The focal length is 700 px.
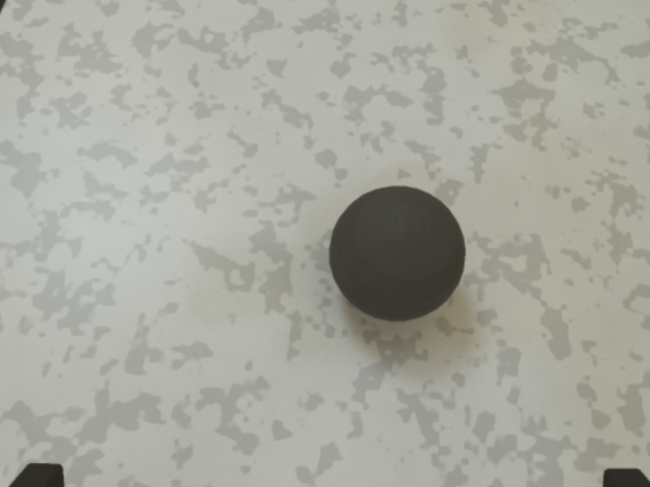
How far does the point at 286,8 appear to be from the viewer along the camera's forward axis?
0.268 meters

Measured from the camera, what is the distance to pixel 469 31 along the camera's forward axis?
27.1cm

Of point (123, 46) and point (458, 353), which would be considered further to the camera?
point (123, 46)

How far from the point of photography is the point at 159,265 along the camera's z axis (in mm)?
218

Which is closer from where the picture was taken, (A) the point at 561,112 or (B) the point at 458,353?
(B) the point at 458,353

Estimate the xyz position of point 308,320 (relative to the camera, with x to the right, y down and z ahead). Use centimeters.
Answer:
(-0.5, 2.4, 21.5)

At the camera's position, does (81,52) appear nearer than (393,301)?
No

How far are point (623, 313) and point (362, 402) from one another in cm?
9.0

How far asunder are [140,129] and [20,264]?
6.0 cm

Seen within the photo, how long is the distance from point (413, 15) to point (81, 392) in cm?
18.3

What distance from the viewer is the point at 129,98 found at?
244 millimetres

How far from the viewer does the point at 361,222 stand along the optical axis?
19.1cm

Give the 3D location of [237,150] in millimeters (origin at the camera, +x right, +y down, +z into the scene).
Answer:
(-30, -32, 239)

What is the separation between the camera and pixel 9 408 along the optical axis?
0.196m

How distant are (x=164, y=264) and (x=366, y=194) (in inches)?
2.69

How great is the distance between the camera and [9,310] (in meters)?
0.208

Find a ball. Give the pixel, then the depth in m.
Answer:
(397, 253), 0.185 m

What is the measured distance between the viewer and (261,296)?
0.217m
